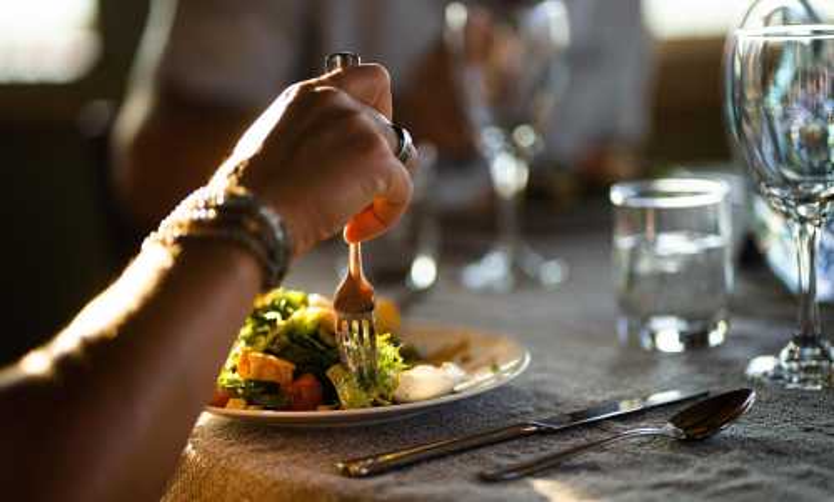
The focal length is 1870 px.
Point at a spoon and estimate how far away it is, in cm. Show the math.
Location: (674, 429)
Edge pixels: (484, 479), (754, 399)
Size in the image = √((754 - 484)² + (479 - 399)²) = 282 px
True size ≈ 14.7 cm
Distance from the camera = focal length · true size / size in the image = 1870 · 14.7 / 282 = 97.5 cm
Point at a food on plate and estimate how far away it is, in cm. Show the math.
Location: (314, 366)
Edge pixels: (231, 352), (461, 372)
Size in the image = √((461 - 231)² + (372 - 352)²) = 231 px
True size ≈ 12.6 cm
Distance from the camera = focal length · true size / size in the image = 1870 · 12.6 / 231 = 102.0 cm
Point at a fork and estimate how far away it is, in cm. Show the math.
Location: (356, 292)
Edge pixels: (339, 52), (362, 382)
Size in the image = √((362 - 339)² + (382 - 52)²) = 331 px
True size ≈ 17.8 cm
Distance from the camera = focal length · true size / size in the image = 1870 · 17.8 / 331 = 100.6 cm
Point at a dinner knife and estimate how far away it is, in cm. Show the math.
Location: (512, 434)
Edge pixels: (339, 471), (706, 391)
Size in the image = √((706 - 339)² + (471 - 391)²) = 376 px
True size ≈ 19.0 cm
Distance from the camera = focal length · true size / size in the image = 1870 · 19.0 / 376 = 94.5 cm
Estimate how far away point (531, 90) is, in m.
1.548
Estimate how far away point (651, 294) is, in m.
1.221
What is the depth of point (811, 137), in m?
1.037
